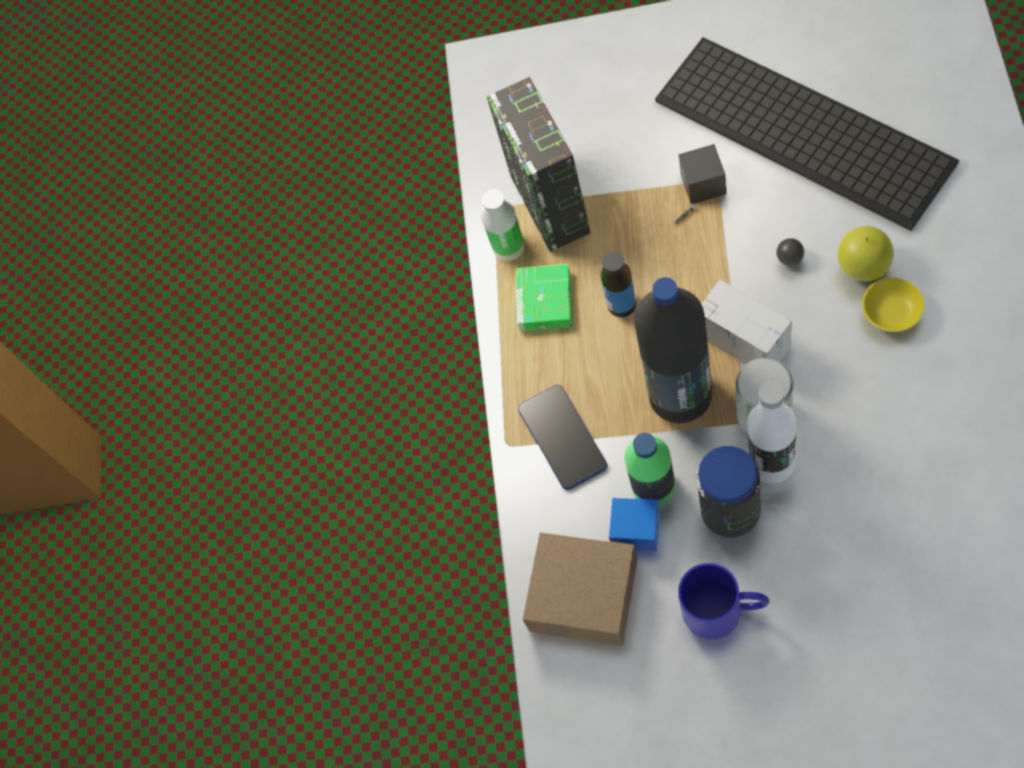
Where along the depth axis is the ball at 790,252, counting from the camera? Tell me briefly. Depth: 2.09 m.
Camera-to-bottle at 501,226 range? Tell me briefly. It's roughly 2.11 m from the lens.
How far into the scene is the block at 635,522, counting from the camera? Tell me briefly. I'd say 1.95 m.
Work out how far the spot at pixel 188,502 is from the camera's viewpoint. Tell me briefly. It's 2.96 m away.
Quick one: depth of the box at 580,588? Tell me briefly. Somewhere near 1.92 m.
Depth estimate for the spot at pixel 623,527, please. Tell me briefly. That's 1.95 m.
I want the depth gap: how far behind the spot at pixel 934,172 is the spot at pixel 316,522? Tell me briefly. That's about 0.77 m.
